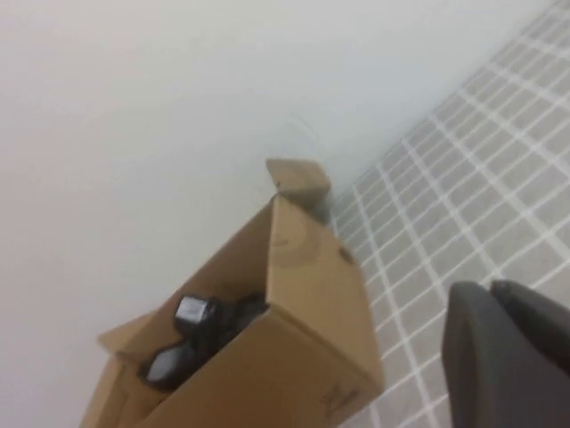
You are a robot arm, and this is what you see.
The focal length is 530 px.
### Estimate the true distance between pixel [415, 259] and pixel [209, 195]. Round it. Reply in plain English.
About 0.38 metres, straight-line.

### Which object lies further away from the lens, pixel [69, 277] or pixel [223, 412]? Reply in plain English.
Pixel [69, 277] lies farther out.

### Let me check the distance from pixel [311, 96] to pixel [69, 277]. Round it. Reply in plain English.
~0.48 metres

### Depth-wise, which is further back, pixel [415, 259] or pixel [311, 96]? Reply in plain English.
The farther one is pixel [311, 96].

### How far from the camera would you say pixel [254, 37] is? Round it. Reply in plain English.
Roughly 0.72 metres from the viewpoint.

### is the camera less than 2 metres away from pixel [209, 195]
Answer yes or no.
yes

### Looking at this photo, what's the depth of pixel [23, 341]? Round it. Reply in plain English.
Maybe 0.93 metres.

